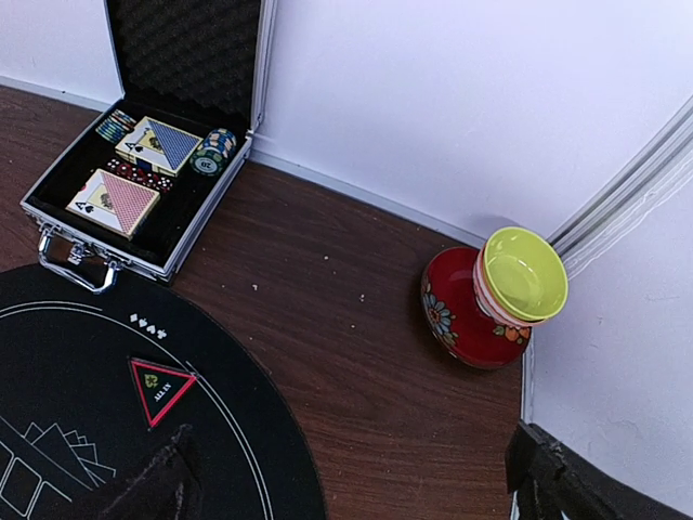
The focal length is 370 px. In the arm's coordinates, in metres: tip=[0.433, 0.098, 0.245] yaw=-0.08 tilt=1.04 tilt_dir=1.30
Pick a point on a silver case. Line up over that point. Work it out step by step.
Silver case: pixel (85, 246)
Where the gripper would land: (278, 468)
Error right in the image ~ -0.216 m
Error up in the image ~ 0.173 m
Image right, in the arm's axes = (cos(yaw), sin(yaw)) = (cos(-0.08), sin(-0.08)) = (0.997, -0.080)
Image up, in the arm's axes = (-sin(yaw), cos(yaw)) = (0.080, 0.997)
Move = error right * image right + error up * image up = -0.216 * (0.997, -0.080) + 0.173 * (0.080, 0.997) = (-0.202, 0.190) m
New position = tip + move = (0.433, 0.098) + (-0.202, 0.190) = (0.231, 0.288) m
Distance to move = sqrt((-0.202)**2 + 0.190**2) = 0.277 m
Lined up to begin with (within 0.02 m)? 0.277 >= 0.02, so no
